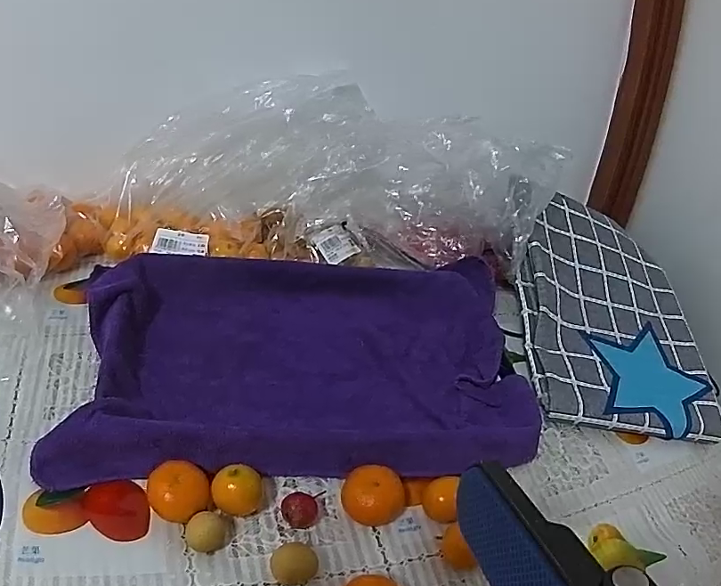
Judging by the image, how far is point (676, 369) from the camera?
20.86 inches

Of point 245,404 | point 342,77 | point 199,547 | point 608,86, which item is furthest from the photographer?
point 608,86

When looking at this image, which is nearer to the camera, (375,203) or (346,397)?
(346,397)

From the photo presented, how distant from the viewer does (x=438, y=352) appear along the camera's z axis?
1.653 ft

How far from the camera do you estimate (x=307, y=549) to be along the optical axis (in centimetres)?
30.0

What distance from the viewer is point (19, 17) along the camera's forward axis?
43.5 centimetres

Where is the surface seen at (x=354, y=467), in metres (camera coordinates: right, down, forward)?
(-0.001, 0.119, 0.365)

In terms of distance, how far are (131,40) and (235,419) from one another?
40.6 cm

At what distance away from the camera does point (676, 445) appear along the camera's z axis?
1.549 feet

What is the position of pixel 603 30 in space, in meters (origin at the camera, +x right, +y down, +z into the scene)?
(0.377, -0.373, 0.682)

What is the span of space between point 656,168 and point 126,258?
0.752 metres

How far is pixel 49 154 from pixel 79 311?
0.213 meters

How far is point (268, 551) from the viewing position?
0.311m

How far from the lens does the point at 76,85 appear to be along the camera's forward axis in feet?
1.641

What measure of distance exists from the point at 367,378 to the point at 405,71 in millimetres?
382

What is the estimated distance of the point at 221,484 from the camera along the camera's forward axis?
316 millimetres

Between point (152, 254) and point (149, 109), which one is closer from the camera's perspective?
point (152, 254)

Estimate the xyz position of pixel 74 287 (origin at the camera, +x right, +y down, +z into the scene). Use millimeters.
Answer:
(-272, -7, 473)

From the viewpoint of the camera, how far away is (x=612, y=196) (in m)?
0.801

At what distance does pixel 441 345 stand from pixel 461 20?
39.7cm

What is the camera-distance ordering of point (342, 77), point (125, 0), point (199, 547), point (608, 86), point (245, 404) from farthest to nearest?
point (608, 86) → point (342, 77) → point (125, 0) → point (245, 404) → point (199, 547)

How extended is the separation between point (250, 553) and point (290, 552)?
32 mm

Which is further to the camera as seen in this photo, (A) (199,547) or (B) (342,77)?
(B) (342,77)
